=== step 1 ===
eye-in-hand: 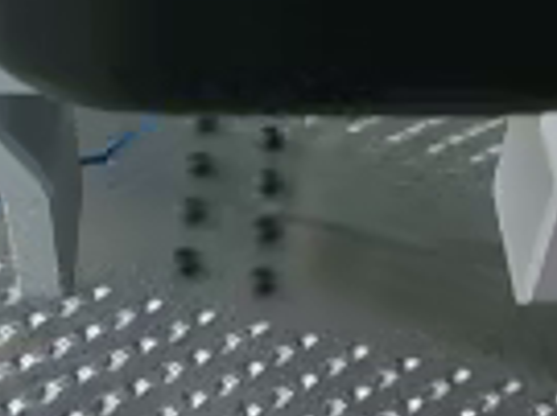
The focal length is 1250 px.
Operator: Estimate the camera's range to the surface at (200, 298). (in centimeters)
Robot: 46.5
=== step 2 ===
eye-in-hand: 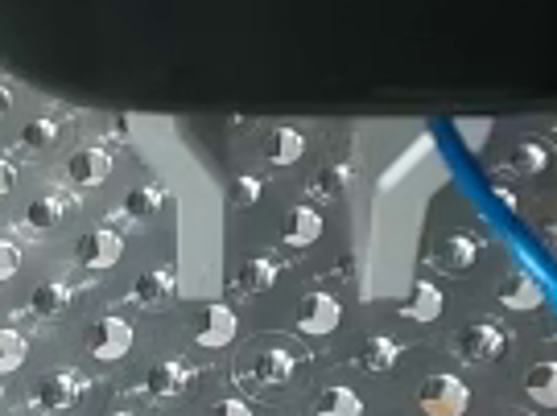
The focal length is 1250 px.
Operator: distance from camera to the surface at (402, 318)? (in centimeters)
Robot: 24.1
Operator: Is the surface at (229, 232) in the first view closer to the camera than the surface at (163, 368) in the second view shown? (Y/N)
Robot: N
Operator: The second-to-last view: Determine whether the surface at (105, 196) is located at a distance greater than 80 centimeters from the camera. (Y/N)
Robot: N
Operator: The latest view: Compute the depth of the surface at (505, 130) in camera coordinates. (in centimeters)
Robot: 26.7
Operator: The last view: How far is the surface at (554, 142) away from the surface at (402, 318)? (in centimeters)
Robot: 5.5
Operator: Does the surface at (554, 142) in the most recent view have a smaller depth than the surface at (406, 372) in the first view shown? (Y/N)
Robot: Y
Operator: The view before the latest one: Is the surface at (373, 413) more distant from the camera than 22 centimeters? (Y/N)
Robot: Y
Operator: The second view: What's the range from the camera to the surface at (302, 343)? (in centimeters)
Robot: 23.7
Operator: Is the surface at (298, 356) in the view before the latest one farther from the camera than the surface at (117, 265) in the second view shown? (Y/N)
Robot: Y
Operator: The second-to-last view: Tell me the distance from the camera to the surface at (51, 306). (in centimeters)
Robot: 44.0
